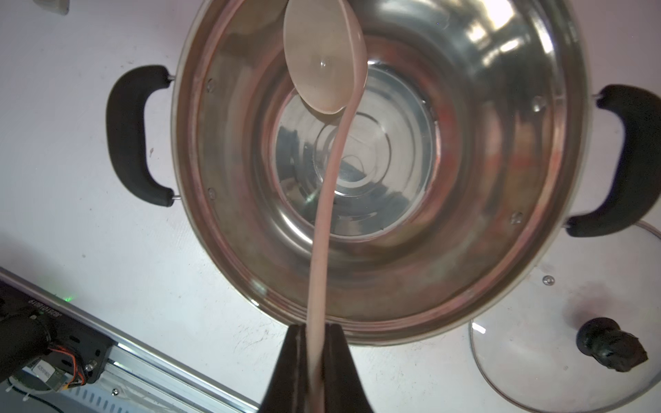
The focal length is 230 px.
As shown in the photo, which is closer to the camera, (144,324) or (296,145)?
(296,145)

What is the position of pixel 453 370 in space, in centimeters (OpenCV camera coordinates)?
(17.3, 20.0, 30.2)

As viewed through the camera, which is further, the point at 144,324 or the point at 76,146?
the point at 144,324

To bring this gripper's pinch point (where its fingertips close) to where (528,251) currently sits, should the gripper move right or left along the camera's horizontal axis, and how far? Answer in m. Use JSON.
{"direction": "right", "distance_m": 0.138}

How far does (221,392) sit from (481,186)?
1.313ft

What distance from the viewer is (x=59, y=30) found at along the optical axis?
257 millimetres

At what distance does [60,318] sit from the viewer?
0.310 m

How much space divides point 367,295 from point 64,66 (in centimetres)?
40.4

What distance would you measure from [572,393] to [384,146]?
0.386 m

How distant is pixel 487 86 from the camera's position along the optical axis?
0.176 meters

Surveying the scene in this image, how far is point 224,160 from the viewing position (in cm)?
19.9

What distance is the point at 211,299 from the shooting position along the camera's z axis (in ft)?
0.995

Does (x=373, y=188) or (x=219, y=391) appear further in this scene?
(x=219, y=391)

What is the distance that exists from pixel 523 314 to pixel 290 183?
32.0cm

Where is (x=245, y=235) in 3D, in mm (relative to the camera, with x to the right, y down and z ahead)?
(-66, 24, 203)

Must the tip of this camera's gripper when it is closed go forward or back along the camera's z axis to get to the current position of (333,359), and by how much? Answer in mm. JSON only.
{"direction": "back", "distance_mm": 23}

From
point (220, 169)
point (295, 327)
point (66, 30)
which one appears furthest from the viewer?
point (66, 30)

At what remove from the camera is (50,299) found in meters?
0.314

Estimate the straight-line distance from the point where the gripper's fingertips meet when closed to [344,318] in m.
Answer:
0.091

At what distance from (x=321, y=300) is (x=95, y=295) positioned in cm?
38.4

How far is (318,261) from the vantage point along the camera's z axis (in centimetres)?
10.1

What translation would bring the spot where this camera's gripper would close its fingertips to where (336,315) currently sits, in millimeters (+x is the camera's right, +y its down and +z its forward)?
(11, 29, 87)

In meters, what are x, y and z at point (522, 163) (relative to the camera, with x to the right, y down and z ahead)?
(0.144, -0.029, 0.166)

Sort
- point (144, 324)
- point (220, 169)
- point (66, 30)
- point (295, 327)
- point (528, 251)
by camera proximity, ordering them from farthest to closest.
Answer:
point (144, 324), point (66, 30), point (220, 169), point (528, 251), point (295, 327)

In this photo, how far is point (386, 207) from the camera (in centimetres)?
26.8

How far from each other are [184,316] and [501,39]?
1.370ft

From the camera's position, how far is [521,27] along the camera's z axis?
14.3 centimetres
